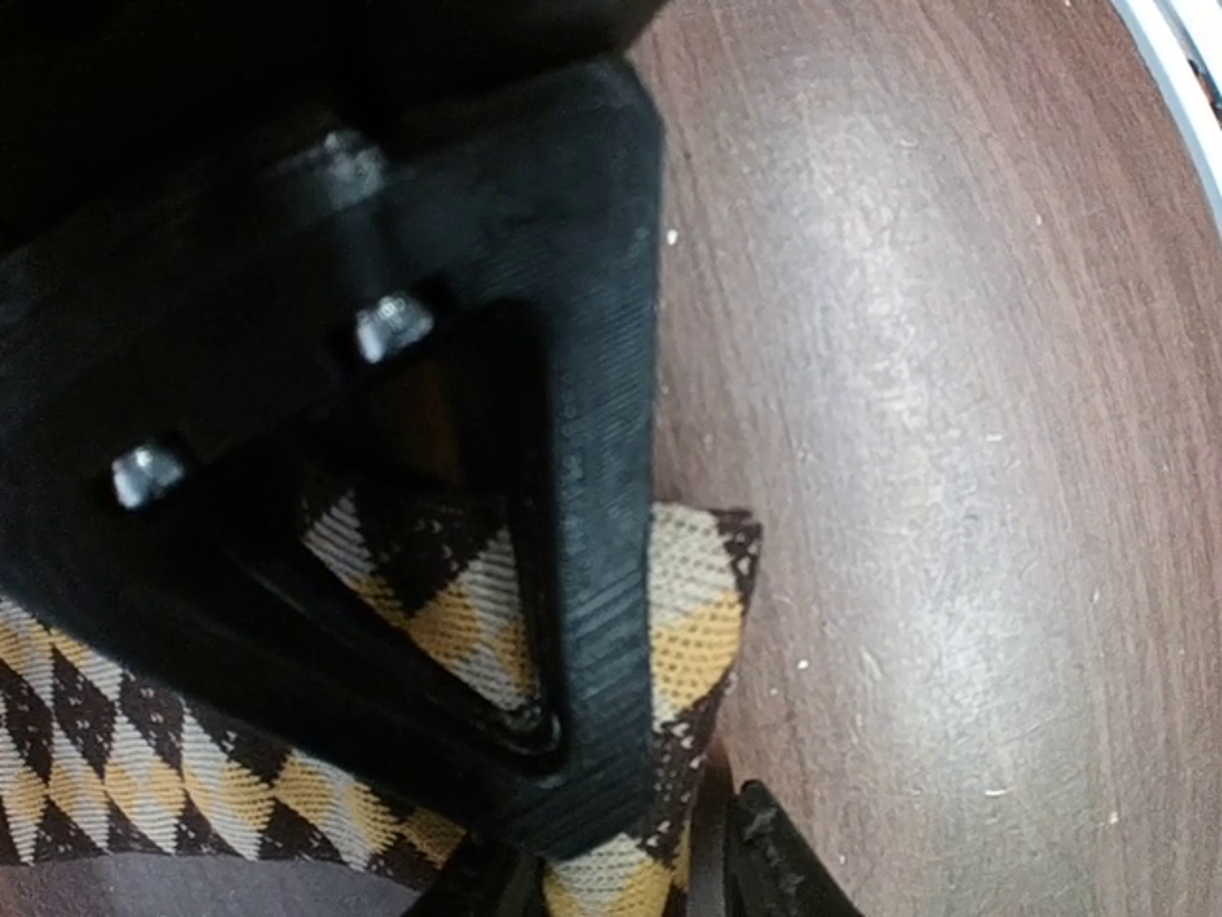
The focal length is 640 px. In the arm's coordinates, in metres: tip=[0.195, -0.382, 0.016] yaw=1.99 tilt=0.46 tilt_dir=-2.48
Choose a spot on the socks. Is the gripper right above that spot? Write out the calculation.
Socks: pixel (697, 612)
Spot straight below the gripper: (634, 811)
Gap right in the image ≈ 0.010 m
Gap up in the image ≈ 0.036 m
Image right, in the arm's axes = (cos(yaw), sin(yaw)) = (cos(1.99), sin(1.99)) = (-0.407, 0.913)
Image up, in the arm's axes = (-sin(yaw), cos(yaw)) = (-0.913, -0.407)
Move = gap right · image right + gap up · image up = 0.010 · (-0.407, 0.913) + 0.036 · (-0.913, -0.407) = (-0.037, -0.006) m
New position = tip + move = (0.195, -0.382) + (-0.037, -0.006) = (0.158, -0.388) m
Distance to move = √((-0.037)² + (-0.006)²) = 0.037 m
Lined up (within 0.02 m)? 0.037 ≥ 0.02, so no
